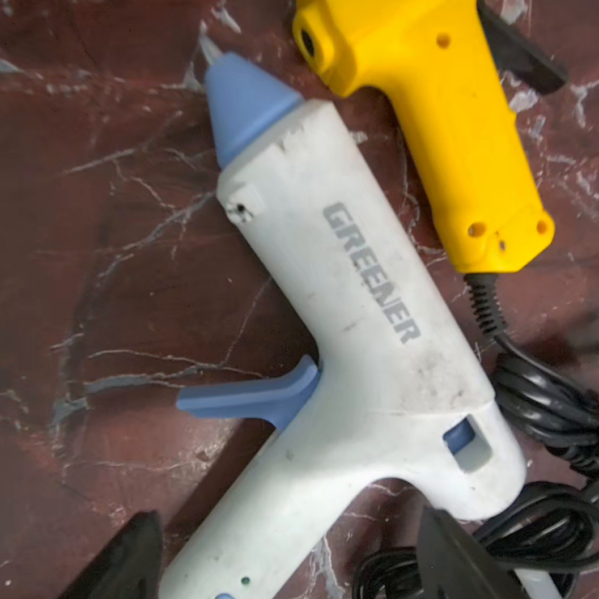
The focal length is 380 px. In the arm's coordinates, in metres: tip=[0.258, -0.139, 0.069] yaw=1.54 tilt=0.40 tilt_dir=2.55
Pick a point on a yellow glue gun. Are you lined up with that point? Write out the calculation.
Yellow glue gun: at (394, 32)
Spot straight below the gripper: (265, 450)
Gap right in the picture ~ 0.038 m
Gap up in the picture ~ 0.124 m
Picture right, in the arm's axes = (cos(yaw), sin(yaw)) = (cos(1.54), sin(1.54)) = (0.031, 1.000)
Picture up, in the arm's axes = (-sin(yaw), cos(yaw)) = (-1.000, 0.031)
Move = gap right * picture right + gap up * picture up = 0.038 * (0.031, 1.000) + 0.124 * (-1.000, 0.031) = (-0.123, 0.042) m
New position = tip + move = (0.258, -0.139) + (-0.123, 0.042) = (0.135, -0.097) m
Distance to move = sqrt((-0.123)**2 + 0.042**2) = 0.130 m
Lined up (within 0.02 m)? 0.130 >= 0.02, so no
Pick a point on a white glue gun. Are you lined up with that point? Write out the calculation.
White glue gun: at (394, 412)
Spot straight below the gripper: (265, 450)
Gap right in the picture ~ 0.039 m
Gap up in the picture ~ 0.016 m
Picture right, in the arm's axes = (cos(yaw), sin(yaw)) = (cos(1.54), sin(1.54)) = (0.031, 1.000)
Picture up, in the arm's axes = (-sin(yaw), cos(yaw)) = (-1.000, 0.031)
Move = gap right * picture right + gap up * picture up = 0.039 * (0.031, 1.000) + 0.016 * (-1.000, 0.031) = (-0.015, 0.039) m
New position = tip + move = (0.258, -0.139) + (-0.015, 0.039) = (0.243, -0.100) m
Distance to move = sqrt((-0.015)**2 + 0.039**2) = 0.042 m
Lined up (within 0.02 m)? 0.042 >= 0.02, so no
